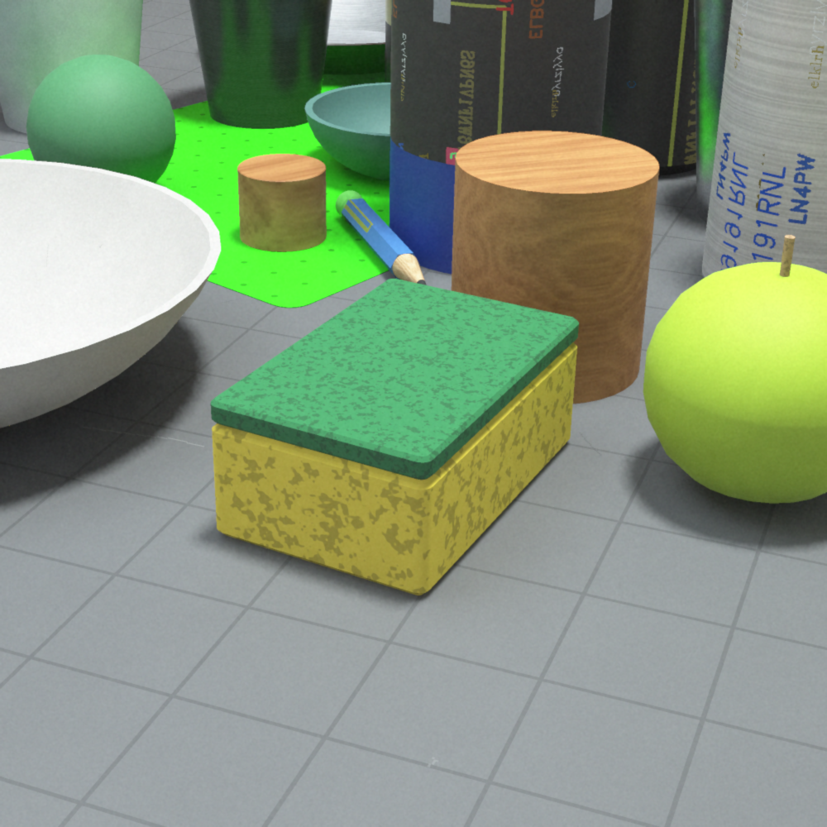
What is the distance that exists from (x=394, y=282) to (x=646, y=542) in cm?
10.6

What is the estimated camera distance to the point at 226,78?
666 millimetres

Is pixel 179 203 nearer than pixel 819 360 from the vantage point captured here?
No

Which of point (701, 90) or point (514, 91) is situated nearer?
point (514, 91)

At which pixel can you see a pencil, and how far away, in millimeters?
(379, 237), 527 millimeters

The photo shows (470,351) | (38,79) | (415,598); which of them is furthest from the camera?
(38,79)

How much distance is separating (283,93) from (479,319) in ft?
1.011

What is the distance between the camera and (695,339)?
14.26 inches

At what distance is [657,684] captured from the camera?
317mm

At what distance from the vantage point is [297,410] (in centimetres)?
34.6

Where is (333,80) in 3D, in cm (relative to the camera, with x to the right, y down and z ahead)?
(-4.1, -17.0, 75.4)

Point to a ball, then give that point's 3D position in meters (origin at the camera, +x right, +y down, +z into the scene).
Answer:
(102,118), at (-0.115, -0.109, 0.545)

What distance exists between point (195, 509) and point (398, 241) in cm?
17.4

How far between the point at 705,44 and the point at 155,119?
20.7cm

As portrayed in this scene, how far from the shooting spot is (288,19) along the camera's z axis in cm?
65.0

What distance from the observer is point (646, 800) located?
28.5 cm

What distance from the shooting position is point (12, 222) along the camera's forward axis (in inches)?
19.57

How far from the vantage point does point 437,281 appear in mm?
517

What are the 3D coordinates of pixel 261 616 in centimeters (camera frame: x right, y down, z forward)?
(-3.5, 4.6, 33.7)
